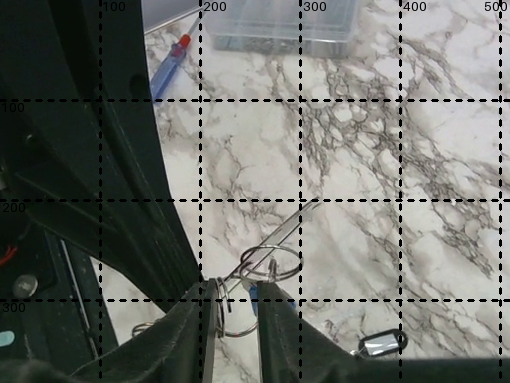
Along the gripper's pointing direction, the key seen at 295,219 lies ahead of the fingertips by 232 mm.
